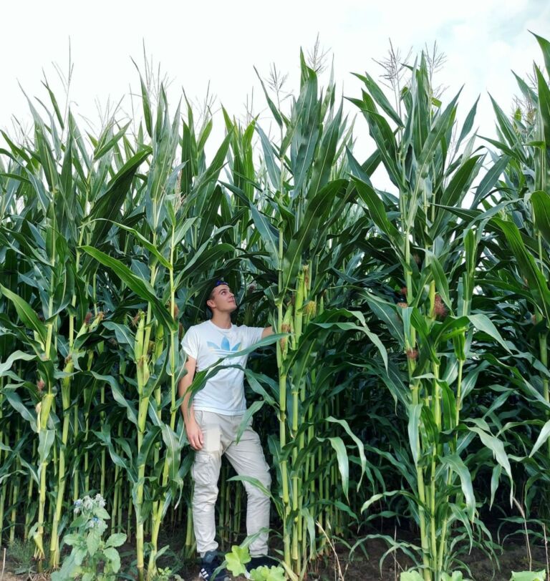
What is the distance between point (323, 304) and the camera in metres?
3.00

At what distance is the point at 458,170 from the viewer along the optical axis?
2.49 metres

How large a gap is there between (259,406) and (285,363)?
24 centimetres

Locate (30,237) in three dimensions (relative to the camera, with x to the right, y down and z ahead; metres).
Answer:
(-1.42, -0.31, 3.17)

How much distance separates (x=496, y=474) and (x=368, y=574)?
1058mm

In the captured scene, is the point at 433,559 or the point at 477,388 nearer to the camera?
the point at 433,559

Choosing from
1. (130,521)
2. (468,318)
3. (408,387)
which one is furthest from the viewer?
(130,521)

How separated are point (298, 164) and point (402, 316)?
3.14ft

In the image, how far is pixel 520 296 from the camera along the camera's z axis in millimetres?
2680

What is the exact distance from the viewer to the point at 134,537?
3.29 metres

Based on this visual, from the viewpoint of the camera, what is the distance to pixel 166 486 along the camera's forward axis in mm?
2607

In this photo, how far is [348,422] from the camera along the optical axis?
9.98ft

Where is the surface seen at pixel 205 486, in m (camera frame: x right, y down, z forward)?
(-0.36, 1.01, 2.82)

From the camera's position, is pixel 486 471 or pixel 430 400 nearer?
pixel 430 400

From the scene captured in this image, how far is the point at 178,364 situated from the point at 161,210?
0.79 metres

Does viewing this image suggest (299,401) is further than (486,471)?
No

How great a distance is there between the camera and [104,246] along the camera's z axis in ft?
9.90

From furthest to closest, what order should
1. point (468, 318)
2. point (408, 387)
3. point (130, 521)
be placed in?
1. point (130, 521)
2. point (408, 387)
3. point (468, 318)

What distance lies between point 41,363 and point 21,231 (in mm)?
914

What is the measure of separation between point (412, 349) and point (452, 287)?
1.79 feet

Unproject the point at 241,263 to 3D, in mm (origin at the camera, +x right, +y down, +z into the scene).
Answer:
(-219, -177, 3598)

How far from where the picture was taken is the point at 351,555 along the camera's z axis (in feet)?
8.89

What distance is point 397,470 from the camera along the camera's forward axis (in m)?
2.89
